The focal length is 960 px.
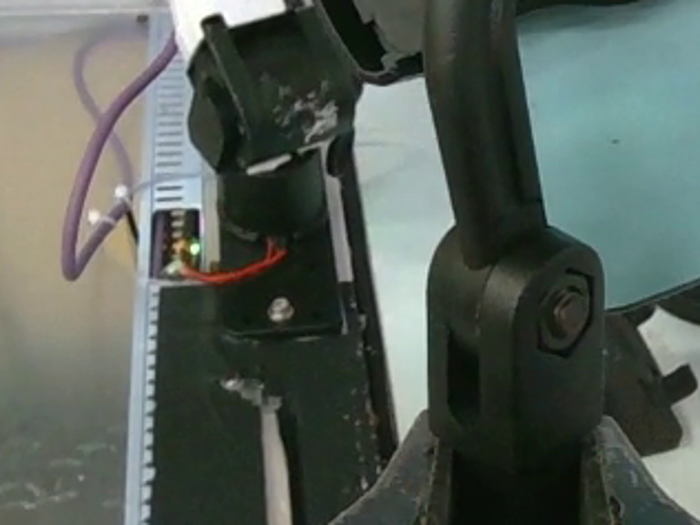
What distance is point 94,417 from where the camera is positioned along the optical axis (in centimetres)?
54.0

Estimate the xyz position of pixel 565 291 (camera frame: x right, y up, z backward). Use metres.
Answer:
(0.026, -0.003, -0.111)

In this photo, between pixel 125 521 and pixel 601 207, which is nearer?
pixel 601 207

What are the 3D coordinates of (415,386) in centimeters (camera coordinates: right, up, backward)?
(3.9, -7.2, -55.6)

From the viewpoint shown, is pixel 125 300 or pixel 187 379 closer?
pixel 187 379

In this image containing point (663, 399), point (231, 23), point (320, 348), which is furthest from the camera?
point (320, 348)

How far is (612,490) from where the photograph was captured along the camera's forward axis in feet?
0.335

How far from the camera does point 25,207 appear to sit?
2.161 feet

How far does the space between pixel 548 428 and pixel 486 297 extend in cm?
1.8

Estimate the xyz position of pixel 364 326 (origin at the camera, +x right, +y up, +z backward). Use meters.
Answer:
(0.011, -0.040, -0.589)

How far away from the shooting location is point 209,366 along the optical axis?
0.561 metres

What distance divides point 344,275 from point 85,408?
0.170 metres

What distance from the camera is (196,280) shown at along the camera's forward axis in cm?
60.5

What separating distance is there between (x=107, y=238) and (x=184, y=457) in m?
0.180

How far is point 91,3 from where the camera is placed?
0.824 meters

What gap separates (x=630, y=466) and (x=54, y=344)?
0.507 metres

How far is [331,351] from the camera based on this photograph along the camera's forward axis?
570mm

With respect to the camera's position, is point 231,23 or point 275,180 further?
point 275,180

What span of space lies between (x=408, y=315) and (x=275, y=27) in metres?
0.184

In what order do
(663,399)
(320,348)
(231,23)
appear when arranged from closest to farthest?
1. (663,399)
2. (231,23)
3. (320,348)

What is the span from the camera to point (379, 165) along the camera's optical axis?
27.16 inches

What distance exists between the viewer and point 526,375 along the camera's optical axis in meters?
0.110
